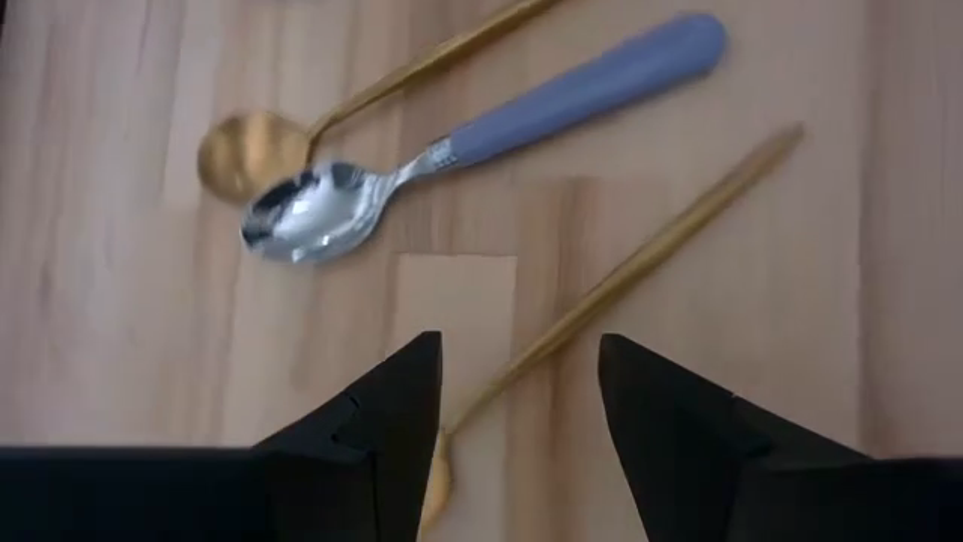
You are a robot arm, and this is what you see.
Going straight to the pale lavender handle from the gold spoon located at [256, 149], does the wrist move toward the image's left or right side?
right
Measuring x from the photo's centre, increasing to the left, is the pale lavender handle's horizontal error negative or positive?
negative
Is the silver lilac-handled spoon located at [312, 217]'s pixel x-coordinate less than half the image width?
yes
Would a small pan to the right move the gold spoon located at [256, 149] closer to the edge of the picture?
yes
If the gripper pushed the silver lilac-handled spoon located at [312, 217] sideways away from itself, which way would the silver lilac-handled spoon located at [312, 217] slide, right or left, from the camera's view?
left
